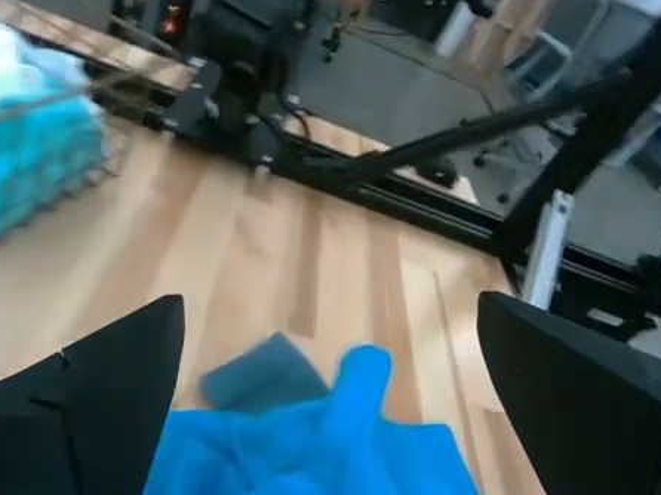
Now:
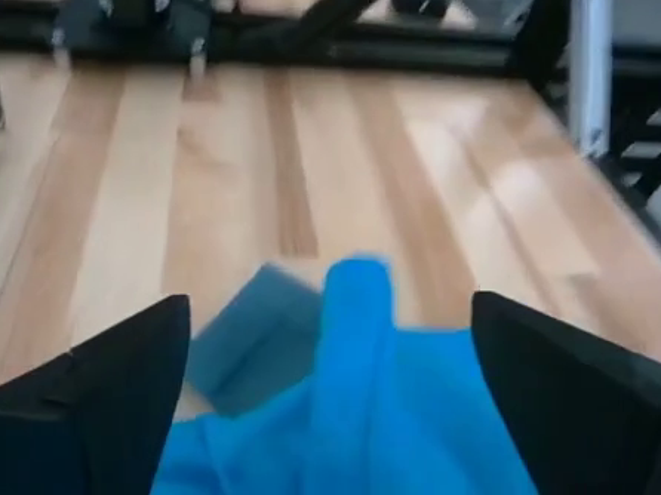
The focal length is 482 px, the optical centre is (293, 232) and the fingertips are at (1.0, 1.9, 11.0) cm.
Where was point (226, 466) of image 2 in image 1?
[243, 445]
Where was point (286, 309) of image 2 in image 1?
[286, 365]
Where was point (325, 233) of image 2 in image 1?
[322, 324]
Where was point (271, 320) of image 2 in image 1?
[275, 370]
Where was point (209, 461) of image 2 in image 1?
[229, 440]
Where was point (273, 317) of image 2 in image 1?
[276, 368]
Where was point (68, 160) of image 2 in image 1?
[156, 214]
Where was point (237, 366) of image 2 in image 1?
[244, 395]
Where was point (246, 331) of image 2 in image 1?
[256, 372]
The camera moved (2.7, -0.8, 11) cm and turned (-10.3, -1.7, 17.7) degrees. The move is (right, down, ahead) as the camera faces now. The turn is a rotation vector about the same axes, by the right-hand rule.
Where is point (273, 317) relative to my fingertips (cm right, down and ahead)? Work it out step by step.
Match in image 1: (276, 368)
Lens distortion: small
Corrected for the turn = (276, 368) rotated by (10.3, 1.7, -17.7) degrees = (318, 276)
Shift in x = 318 - 273 = 45 px
Pixels from centre = 318 - 293 = 25 px
Depth = (focal length * move right - pixels from centre * move ahead) / shift = (482 * 2.7 - 25 * 11) / 45 = (1301.4 - 275) / 45 = 1026.4 / 45 = 22.8 cm
Right of the camera = (x - centre x) * depth / focal length = (273 - 293) * 22.8 / 482 = -0.9 cm
Down from the camera = (y - centre y) * depth / focal length = (317 - 232) * 22.8 / 482 = 4.0 cm
Offset = (right, down, depth) - fingertips = (-0.9, 4.0, 22.8) - (1.0, 1.9, 11.0) = (-1.9, 2.1, 11.8) cm
If I closed now, would that point be between the fingertips? no
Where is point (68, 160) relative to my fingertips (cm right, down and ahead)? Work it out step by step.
Match in image 1: (156, 214)
Lens distortion: small
Corrected for the turn = (156, 214) rotated by (10.3, 1.7, -17.7) degrees = (157, 169)
Shift in x = 157 - 68 = 89 px
Pixels from centre = 157 - 293 = -136 px
Depth = (focal length * move right - pixels from centre * move ahead) / shift = (482 * 2.7 - (-136) * 11) / 89 = (1301.4 - (-1496)) / 89 = 2797.4 / 89 = 31.4 cm
Right of the camera = (x - centre x) * depth / focal length = (68 - 293) * 31.4 / 482 = -14.7 cm
Down from the camera = (y - centre y) * depth / focal length = (160 - 232) * 31.4 / 482 = -4.7 cm
Offset = (right, down, depth) - fingertips = (-14.7, -4.7, 31.4) - (1.0, 1.9, 11.0) = (-15.7, -6.6, 20.4) cm
If I closed now, would that point be between the fingertips? no
